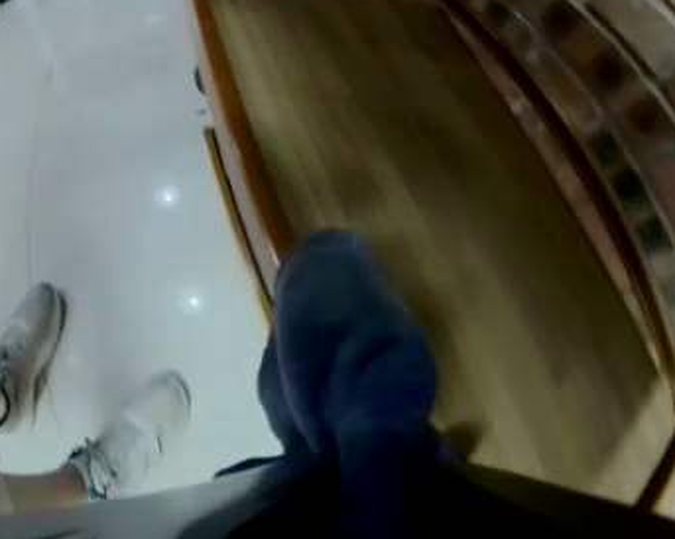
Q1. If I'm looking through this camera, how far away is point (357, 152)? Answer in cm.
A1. 17.5 cm.

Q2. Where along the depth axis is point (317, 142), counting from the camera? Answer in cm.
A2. 17.0 cm.

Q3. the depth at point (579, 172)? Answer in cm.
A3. 23.0 cm.

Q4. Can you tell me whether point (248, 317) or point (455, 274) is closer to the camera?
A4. Point (455, 274).

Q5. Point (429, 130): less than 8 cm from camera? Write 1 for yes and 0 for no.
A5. 0

